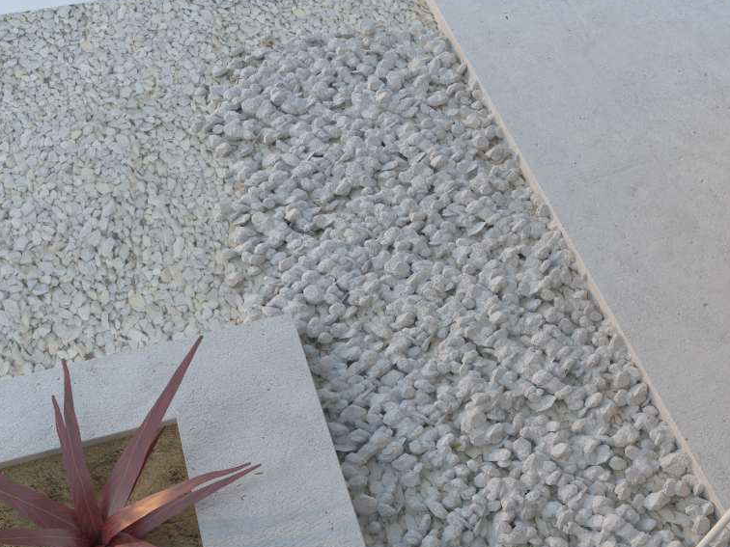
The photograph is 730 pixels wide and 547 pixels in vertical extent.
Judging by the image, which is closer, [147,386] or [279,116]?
[147,386]

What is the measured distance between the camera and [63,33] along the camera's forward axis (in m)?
3.08

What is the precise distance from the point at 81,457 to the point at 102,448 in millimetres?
194

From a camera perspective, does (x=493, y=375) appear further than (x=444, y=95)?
No

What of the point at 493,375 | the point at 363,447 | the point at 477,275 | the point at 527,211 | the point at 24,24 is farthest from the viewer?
the point at 24,24

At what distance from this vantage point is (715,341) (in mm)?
2212

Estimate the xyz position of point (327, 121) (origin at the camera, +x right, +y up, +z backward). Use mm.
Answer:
(-117, 485, -2794)

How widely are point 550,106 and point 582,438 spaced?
120cm

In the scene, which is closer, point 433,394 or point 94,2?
point 433,394

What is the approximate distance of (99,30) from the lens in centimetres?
310

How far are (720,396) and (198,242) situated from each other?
4.88ft

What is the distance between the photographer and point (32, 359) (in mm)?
2236

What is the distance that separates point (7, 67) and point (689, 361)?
7.74 feet

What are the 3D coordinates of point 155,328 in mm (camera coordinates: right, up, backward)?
(-555, -148, -2298)

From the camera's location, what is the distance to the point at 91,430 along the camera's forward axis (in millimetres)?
1978

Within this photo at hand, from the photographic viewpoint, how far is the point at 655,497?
1.95 meters

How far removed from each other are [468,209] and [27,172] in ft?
4.36

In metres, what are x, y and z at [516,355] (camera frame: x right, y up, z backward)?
(0.40, -0.22, -2.21)

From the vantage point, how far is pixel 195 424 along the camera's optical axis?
6.52 feet

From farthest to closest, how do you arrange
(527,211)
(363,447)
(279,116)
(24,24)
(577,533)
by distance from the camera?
(24,24), (279,116), (527,211), (363,447), (577,533)

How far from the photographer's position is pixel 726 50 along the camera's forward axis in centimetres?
300

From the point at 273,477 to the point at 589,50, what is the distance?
75.1 inches

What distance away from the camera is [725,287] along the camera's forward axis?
2329 mm
